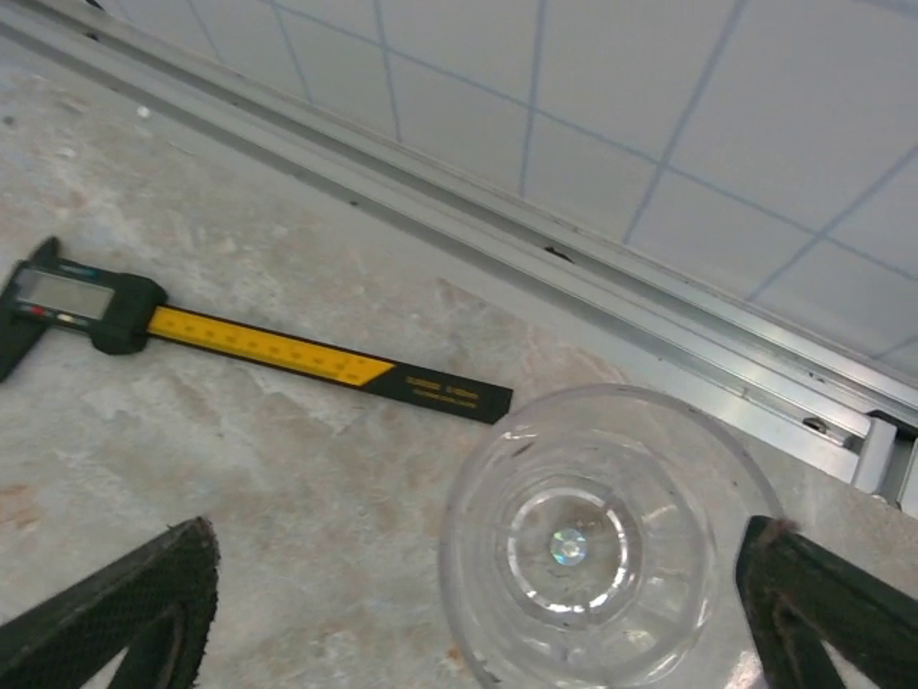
How far to the left or right of where the gripper is pointing is the wall rail located at 646,307?
a) 7.9 cm to the right b) 7.9 cm to the left
a
From the wrist camera, does the yellow-and-black caliper located at 260,346 show up left or right of the gripper?
a) right b) left
b
How far in the gripper's pointing direction does the wall rail located at 646,307 lie beyond the fingertips?
a) 54.6 cm b) 30.4 cm c) 9.5 cm d) 17.0 cm
d
Still short of the yellow-and-black caliper located at 260,346 after the jaws advance 30 cm straight ahead?
a) No b) Yes
a
